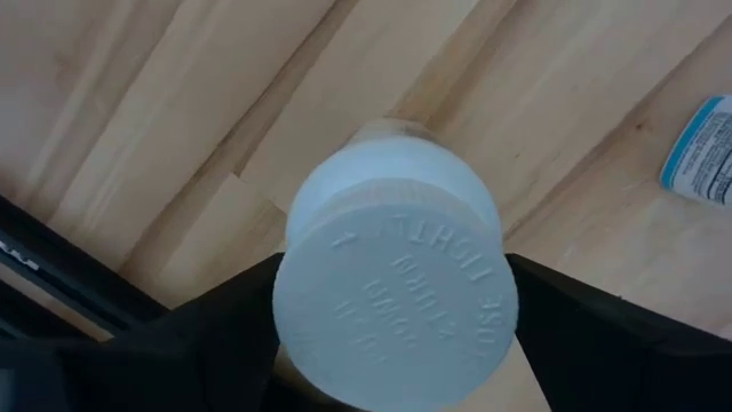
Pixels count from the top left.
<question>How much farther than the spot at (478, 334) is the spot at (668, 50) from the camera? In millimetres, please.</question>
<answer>96 millimeters</answer>
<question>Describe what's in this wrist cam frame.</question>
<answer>A white-capped bottle sits upright in the middle between dark gripper fingers, over a light wood surface, with part of a white and teal labelled container at the right edge and a black object at the left.</answer>
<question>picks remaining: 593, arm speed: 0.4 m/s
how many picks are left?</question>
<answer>593 picks</answer>
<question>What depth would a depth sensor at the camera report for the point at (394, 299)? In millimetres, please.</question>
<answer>76 millimeters</answer>
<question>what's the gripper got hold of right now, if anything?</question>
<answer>a white-capped bottle</answer>
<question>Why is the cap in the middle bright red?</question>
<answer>It isn't red, the cap is white.</answer>
